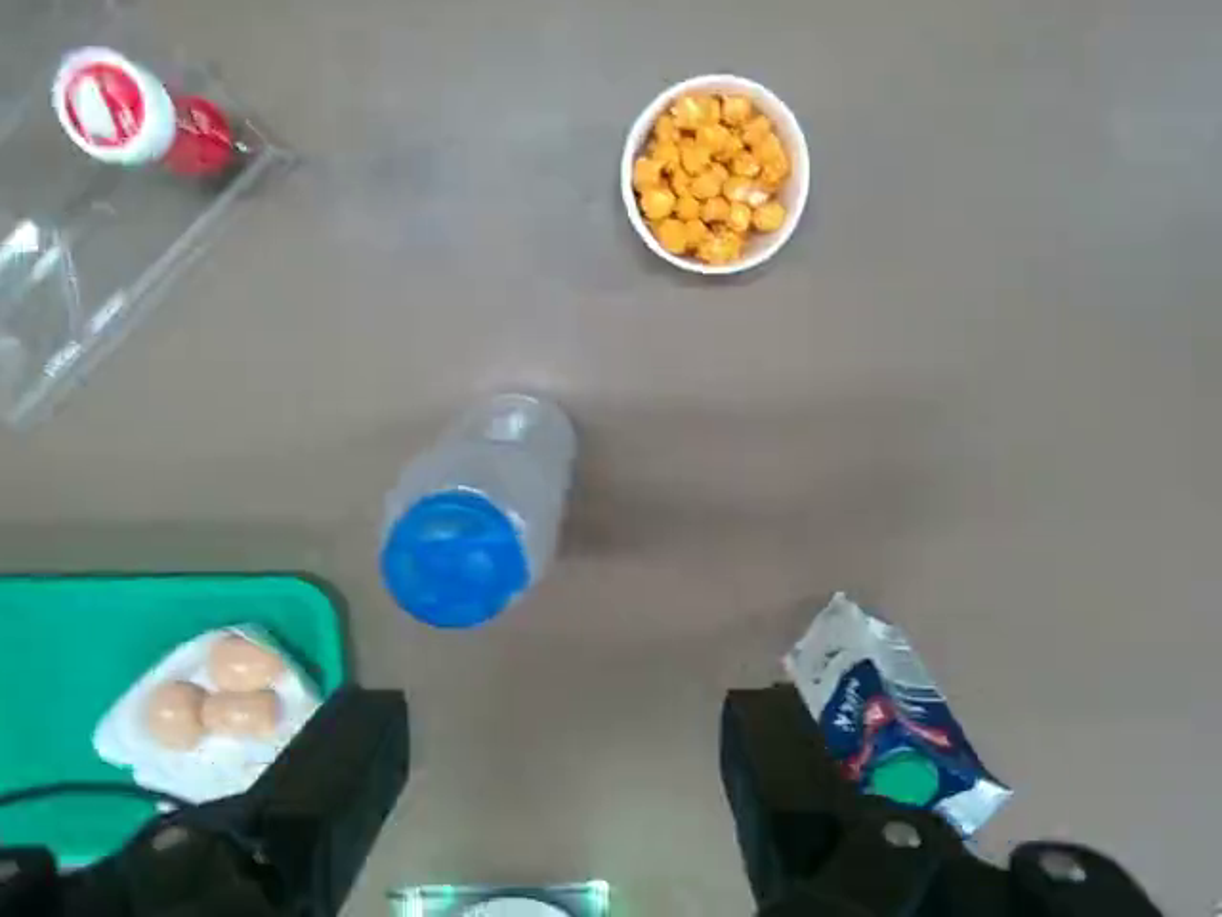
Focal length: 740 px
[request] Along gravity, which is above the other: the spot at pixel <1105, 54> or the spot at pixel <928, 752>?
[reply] The spot at pixel <928, 752>
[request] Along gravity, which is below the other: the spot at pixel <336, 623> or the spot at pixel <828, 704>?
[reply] The spot at pixel <336, 623>
